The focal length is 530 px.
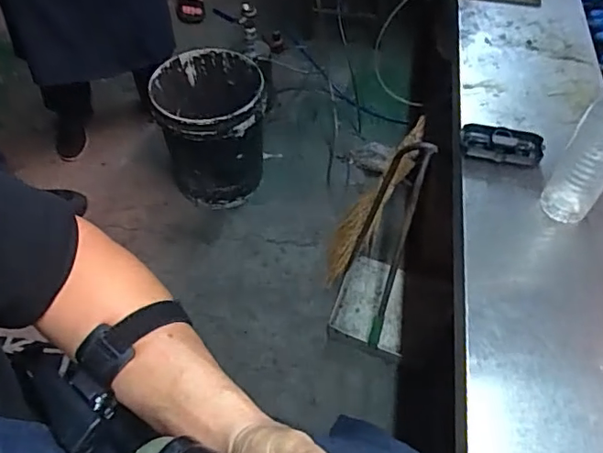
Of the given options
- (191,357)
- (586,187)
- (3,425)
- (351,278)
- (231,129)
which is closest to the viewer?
(3,425)

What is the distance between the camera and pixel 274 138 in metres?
1.856

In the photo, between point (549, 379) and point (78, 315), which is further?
point (549, 379)

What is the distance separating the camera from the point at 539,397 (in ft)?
1.840

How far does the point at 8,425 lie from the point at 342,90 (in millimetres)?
1804

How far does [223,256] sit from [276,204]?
24.2 cm

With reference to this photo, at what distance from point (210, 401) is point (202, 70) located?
53.42 inches

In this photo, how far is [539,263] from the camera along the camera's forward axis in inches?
26.70

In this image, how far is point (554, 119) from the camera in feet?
2.721

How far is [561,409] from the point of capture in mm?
553

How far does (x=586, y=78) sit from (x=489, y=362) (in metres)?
0.542

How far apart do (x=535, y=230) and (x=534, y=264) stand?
5.6cm

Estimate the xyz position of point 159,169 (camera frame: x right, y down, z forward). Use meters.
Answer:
(-0.462, -0.187, 1.738)

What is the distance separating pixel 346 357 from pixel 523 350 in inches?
30.91

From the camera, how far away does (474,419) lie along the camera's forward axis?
0.554 m

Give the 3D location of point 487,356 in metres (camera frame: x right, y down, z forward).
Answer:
(0.207, 0.144, 0.591)

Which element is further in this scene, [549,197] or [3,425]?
[549,197]

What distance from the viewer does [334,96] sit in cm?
187.6

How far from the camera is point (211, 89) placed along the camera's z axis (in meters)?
1.597

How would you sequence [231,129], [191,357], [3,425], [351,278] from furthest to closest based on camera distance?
[351,278]
[231,129]
[191,357]
[3,425]

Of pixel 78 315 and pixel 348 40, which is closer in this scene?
pixel 78 315

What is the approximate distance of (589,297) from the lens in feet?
2.109

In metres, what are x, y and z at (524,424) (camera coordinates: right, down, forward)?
(0.228, 0.202, 0.544)
